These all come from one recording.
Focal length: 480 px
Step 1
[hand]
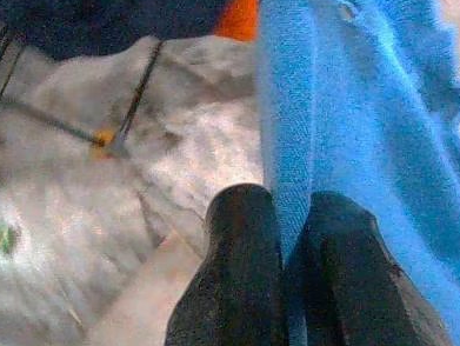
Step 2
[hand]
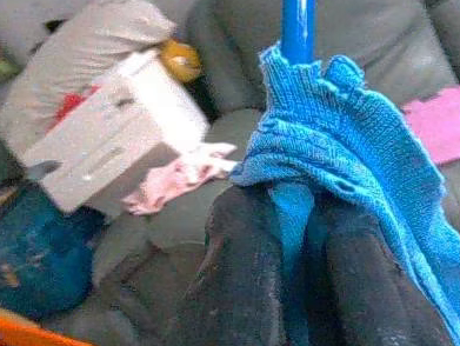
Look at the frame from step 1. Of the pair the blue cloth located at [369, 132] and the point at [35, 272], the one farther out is the point at [35, 272].
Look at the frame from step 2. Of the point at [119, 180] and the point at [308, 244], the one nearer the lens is the point at [308, 244].
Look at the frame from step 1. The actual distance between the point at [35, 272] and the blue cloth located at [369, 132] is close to one hundred nineteen centimetres.
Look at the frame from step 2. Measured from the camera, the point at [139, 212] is one hundred eleven centimetres away.
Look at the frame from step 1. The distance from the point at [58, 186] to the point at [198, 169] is forty-four centimetres.
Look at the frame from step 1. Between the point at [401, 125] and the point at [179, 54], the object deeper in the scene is the point at [179, 54].
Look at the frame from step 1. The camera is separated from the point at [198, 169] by one hundred two centimetres.
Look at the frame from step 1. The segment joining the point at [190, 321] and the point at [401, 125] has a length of nine centimetres.
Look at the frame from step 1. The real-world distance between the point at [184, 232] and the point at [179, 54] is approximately forty-six centimetres.
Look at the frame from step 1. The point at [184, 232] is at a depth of ninety-seven centimetres.
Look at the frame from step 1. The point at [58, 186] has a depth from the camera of one hundred twenty-four centimetres.
